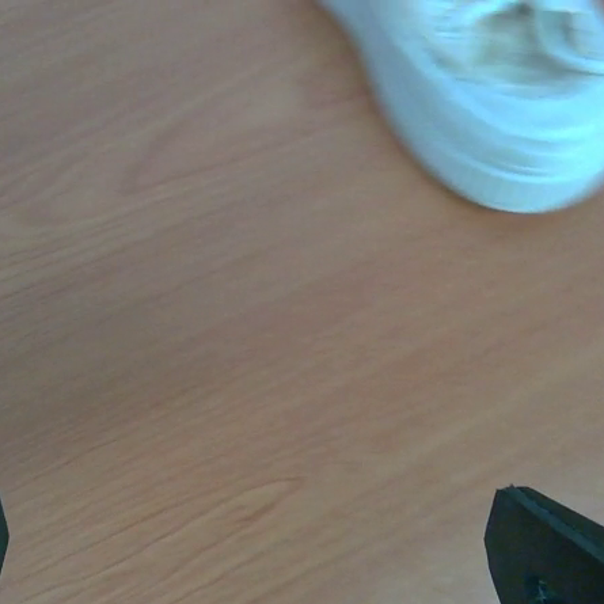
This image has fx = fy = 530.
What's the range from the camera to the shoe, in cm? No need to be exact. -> 22 centimetres
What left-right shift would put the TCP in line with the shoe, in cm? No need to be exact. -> right 11 centimetres
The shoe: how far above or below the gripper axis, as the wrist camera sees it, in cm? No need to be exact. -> up 7 centimetres
